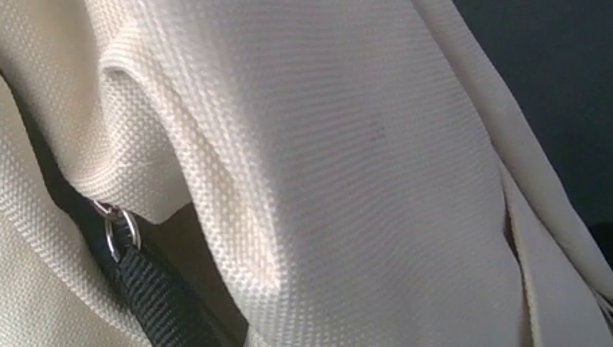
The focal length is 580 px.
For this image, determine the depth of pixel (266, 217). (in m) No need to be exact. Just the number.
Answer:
0.09
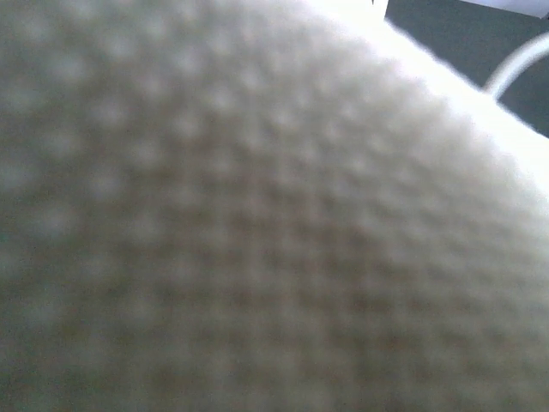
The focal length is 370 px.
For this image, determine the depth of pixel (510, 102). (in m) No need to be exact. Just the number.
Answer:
0.48
